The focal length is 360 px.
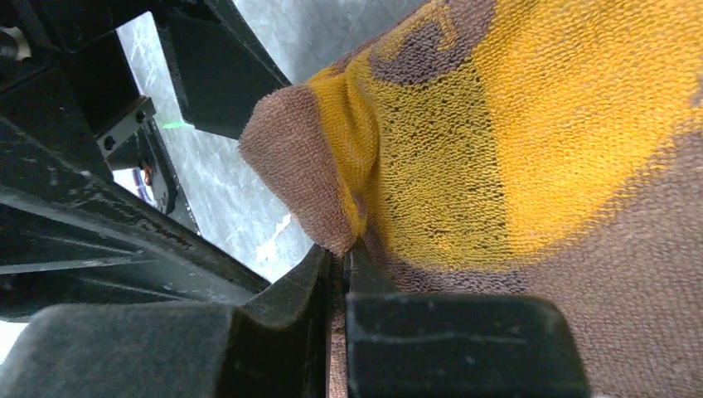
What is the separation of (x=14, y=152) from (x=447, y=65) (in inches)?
4.23

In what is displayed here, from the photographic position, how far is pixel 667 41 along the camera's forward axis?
72 mm

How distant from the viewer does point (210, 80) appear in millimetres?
156

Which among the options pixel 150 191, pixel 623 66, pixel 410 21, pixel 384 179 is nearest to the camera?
pixel 623 66

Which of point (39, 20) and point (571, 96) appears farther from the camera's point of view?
point (39, 20)

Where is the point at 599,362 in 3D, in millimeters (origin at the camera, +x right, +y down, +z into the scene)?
(66, 45, 97)

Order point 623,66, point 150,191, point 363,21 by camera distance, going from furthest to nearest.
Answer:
point 150,191 → point 363,21 → point 623,66

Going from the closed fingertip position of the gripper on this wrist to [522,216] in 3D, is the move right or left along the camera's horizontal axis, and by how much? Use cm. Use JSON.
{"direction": "right", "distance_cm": 5.2}

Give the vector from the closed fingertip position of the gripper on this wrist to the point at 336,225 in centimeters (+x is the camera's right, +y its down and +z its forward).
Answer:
(-0.2, -0.9, -2.8)

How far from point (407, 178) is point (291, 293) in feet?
0.200

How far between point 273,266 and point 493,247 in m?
0.195

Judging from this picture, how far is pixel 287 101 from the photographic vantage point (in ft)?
0.371

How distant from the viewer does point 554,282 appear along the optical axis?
9.8 centimetres

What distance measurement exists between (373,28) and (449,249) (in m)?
0.096

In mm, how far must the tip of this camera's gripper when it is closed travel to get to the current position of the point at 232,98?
81

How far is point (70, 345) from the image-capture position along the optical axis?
31 mm

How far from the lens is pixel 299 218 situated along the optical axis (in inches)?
4.86

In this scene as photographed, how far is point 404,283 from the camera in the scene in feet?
0.459

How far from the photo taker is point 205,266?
10.2 cm

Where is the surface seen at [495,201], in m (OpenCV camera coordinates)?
(0.041, 0.001, 0.107)

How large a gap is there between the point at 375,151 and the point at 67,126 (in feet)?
0.334

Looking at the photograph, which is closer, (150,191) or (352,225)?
(352,225)

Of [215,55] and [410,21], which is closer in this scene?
[410,21]

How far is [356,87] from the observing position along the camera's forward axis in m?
0.126

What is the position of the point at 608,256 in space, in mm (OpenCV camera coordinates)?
(62, 15, 88)

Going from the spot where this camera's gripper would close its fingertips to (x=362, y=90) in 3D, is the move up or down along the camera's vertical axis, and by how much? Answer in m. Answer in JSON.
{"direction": "up", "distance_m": 0.055}

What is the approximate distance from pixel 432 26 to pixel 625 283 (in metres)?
0.083
